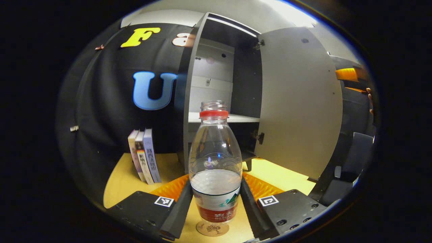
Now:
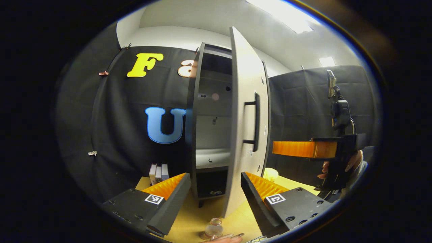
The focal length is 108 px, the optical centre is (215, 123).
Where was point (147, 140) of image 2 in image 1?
[132, 108]
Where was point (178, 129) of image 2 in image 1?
[167, 93]
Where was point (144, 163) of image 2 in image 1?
[128, 135]
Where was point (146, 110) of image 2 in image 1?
[134, 75]
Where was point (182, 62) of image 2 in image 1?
[178, 34]
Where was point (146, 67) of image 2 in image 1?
[141, 38]
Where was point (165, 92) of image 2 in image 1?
[157, 58]
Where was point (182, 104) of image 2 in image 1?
[173, 69]
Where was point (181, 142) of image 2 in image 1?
[169, 108]
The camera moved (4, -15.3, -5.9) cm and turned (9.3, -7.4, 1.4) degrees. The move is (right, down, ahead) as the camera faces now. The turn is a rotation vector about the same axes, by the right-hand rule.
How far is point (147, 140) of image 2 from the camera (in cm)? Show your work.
Match in image 1: (132, 108)
Lens distortion: too large to triangulate
Estimated depth ≈ 69.2 cm
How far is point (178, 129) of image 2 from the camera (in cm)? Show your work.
Match in image 1: (167, 93)
Lens distortion: too large to triangulate
Estimated depth ≈ 80.3 cm
